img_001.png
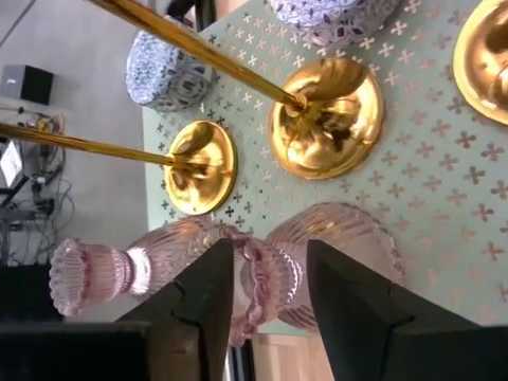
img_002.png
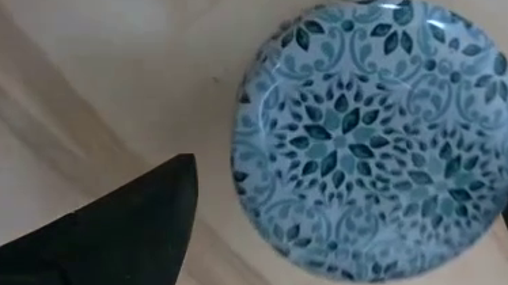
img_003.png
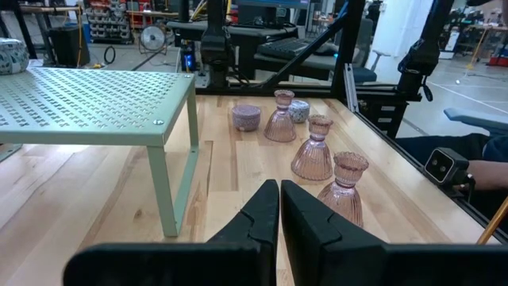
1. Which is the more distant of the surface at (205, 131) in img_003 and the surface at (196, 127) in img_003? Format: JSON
{"answer": "surface at (205, 131) in img_003"}
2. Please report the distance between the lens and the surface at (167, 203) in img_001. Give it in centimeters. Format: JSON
{"answer_cm": 26.1}
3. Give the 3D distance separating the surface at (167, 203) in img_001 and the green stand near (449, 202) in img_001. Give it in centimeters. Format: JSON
{"answer_cm": 18.8}
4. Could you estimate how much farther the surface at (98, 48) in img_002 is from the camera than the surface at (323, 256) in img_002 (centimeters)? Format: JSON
{"answer_cm": 2.5}
